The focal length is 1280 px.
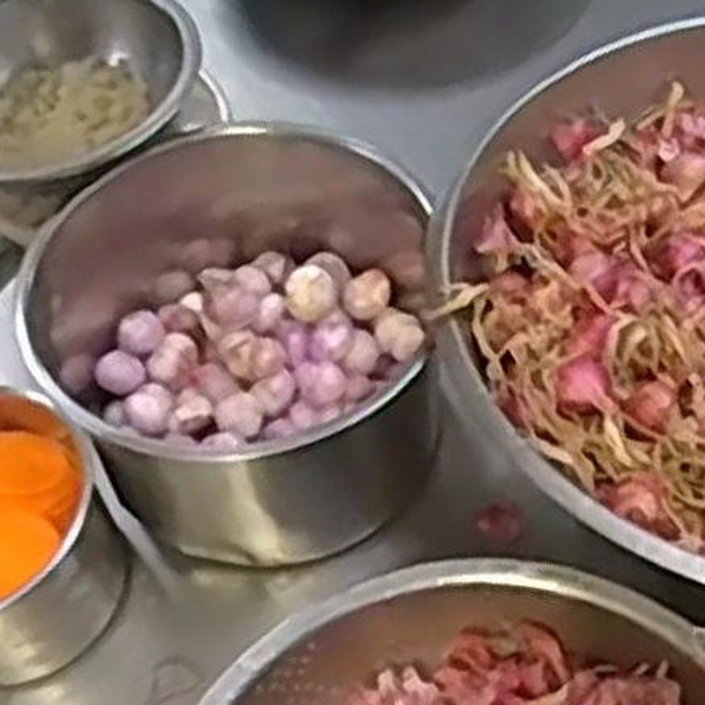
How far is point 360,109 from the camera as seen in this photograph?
2.762 feet

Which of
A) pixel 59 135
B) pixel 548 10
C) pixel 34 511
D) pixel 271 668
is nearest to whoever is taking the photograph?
pixel 271 668

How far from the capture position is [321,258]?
0.689 meters

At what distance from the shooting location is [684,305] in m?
0.566

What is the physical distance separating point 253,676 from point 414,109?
1.397 feet

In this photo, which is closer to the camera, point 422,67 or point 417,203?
point 417,203

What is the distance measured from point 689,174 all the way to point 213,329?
0.862 feet

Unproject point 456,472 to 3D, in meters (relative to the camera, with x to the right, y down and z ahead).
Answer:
(0.054, 0.062, 0.663)

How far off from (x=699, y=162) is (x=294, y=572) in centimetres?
29.1

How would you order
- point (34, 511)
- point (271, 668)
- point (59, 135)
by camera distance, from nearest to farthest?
point (271, 668), point (34, 511), point (59, 135)

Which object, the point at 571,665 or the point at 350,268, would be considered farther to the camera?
the point at 350,268

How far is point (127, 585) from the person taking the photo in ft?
2.131

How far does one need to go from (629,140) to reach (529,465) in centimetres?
23.6

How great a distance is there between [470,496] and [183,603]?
0.508 feet

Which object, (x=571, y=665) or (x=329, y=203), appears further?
(x=329, y=203)

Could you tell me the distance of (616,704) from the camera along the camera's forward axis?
0.516 m

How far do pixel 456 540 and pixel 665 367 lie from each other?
0.175 metres

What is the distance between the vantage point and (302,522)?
62.6cm

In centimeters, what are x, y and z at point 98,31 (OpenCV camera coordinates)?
(-14.0, -17.6, 70.8)

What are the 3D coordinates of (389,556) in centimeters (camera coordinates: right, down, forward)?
(1.9, 10.4, 65.4)

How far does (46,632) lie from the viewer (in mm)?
609

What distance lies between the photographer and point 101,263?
0.808 metres

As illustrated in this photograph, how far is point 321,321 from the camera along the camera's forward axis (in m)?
0.674
